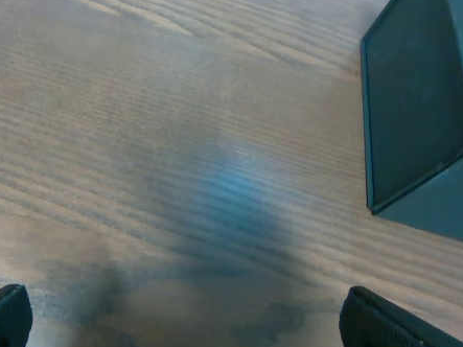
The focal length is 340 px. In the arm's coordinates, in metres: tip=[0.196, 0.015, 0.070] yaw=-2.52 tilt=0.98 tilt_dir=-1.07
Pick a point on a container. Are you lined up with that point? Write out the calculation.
Container: pixel (437, 110)
Where the gripper would land, going straight down: (152, 334)
Error right in the picture: about 0.144 m
Error up in the picture: about 0.110 m
Picture right, in the arm's axes = (cos(yaw), sin(yaw)) = (cos(-2.52), sin(-2.52)) = (-0.813, -0.582)
Picture up, in the arm's axes = (-sin(yaw), cos(yaw)) = (0.582, -0.813)
Move = error right * picture right + error up * picture up = 0.144 * (-0.813, -0.582) + 0.110 * (0.582, -0.813) = (-0.053, -0.173) m
Target = tip + move = (0.196, 0.015) + (-0.053, -0.173) = (0.143, -0.158) m
Length of the move = sqrt((-0.053)^2 + (-0.173)^2) = 0.181 m
Lined up (within 0.02 m)? 0.181 >= 0.02, so no
